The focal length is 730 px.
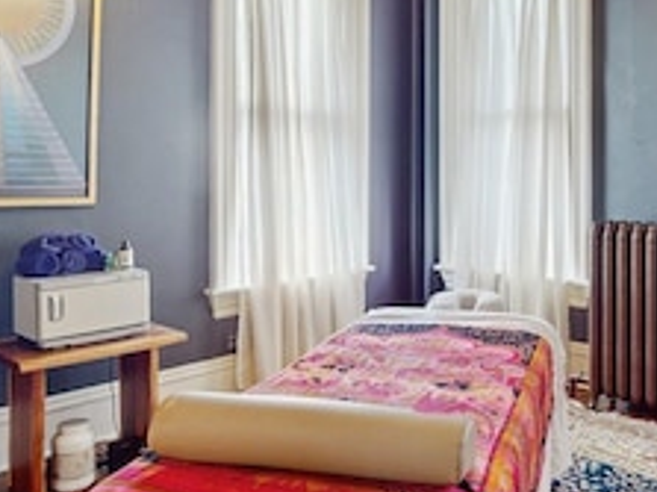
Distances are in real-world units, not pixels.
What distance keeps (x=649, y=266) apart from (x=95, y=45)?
2633mm

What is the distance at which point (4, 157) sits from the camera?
3.04m

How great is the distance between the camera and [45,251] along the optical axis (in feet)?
9.76

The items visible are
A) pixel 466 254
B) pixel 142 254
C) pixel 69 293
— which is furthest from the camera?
pixel 466 254

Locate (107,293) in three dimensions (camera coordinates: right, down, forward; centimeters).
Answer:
(-81, 16, 301)

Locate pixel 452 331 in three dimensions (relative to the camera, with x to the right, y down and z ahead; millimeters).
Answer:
(413, 264, 2329)

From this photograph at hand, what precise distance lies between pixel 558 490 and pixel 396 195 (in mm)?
2249

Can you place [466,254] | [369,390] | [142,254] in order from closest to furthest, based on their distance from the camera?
[369,390] < [142,254] < [466,254]

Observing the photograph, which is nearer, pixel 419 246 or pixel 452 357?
pixel 452 357

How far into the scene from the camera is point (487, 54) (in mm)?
4084

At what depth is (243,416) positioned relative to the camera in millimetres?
1428

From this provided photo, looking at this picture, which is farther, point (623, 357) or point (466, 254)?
point (466, 254)

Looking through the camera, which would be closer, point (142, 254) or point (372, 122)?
point (142, 254)

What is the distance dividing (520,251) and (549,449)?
1.90m

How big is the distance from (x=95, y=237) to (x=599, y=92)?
2534mm

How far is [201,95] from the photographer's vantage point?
3.58 metres

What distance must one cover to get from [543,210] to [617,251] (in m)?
0.61

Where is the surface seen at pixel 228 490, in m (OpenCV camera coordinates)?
(-0.15, 0.41, 1.36)

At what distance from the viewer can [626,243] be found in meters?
3.34

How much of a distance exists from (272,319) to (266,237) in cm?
42

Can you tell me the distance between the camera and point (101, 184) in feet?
10.9

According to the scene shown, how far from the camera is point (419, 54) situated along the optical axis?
14.7 ft

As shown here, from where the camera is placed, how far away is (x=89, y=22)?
3.19 meters
